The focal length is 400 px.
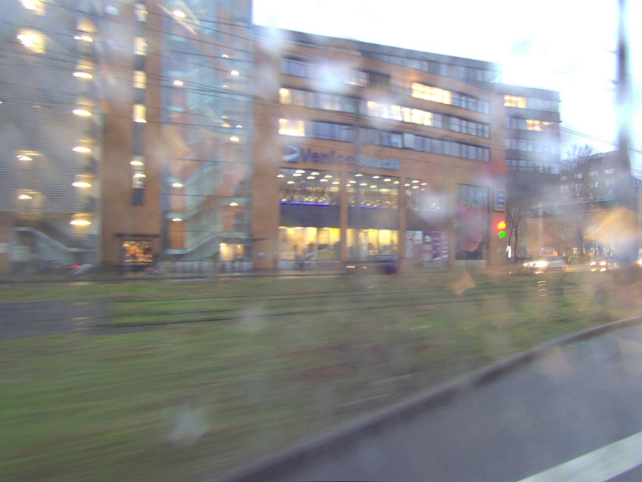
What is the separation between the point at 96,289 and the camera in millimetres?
15621

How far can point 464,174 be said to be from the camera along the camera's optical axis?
168 feet

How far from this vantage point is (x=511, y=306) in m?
9.76

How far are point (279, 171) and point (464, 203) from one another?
2516 cm

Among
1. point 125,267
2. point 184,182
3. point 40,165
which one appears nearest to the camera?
point 40,165

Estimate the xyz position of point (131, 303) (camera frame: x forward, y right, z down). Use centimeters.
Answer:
(1225, -570, 179)

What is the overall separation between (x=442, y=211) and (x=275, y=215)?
21.6 metres

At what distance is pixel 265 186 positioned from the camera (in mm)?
41886

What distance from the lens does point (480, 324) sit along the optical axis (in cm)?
734

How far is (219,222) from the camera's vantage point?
37.3 m

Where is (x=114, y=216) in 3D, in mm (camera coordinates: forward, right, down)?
(38717, -19473, -2217)

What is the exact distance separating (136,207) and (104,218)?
2946mm

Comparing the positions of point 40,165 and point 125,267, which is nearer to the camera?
point 40,165

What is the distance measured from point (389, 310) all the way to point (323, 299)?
3.40 m

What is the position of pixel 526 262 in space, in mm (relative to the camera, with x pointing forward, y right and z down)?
(27850, 14948, 1470)

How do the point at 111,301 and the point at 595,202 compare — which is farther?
the point at 595,202

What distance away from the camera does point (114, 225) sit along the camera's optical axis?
38670 millimetres

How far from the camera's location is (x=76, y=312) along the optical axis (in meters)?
10.2

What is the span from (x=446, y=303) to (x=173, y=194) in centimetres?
3433

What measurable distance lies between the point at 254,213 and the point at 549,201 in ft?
109

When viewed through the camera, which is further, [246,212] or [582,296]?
[246,212]

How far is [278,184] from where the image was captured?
42.6 meters

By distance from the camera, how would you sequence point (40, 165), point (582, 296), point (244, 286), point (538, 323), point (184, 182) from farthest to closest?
point (184, 182) > point (40, 165) > point (244, 286) > point (582, 296) > point (538, 323)
